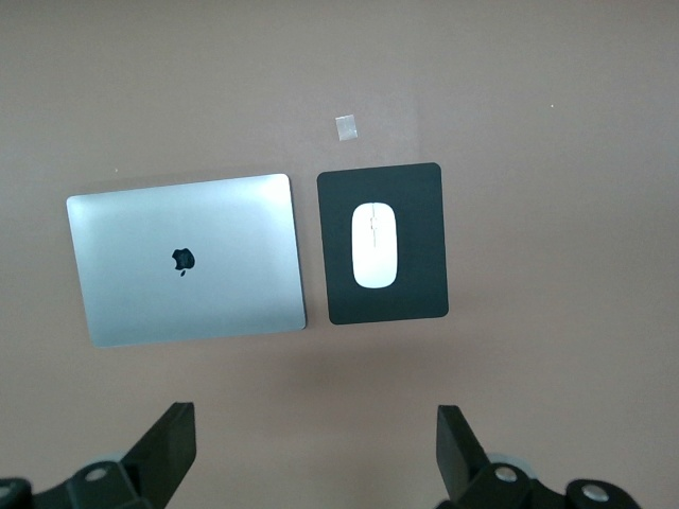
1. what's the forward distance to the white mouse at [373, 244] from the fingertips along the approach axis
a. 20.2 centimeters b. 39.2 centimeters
b.
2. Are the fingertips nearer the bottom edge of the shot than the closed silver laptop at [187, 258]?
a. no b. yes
b.
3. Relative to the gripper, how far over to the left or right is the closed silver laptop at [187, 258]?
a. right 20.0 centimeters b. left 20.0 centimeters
b.
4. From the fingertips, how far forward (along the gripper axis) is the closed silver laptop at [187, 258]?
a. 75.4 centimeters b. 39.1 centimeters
b.
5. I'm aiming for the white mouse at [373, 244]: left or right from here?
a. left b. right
b.
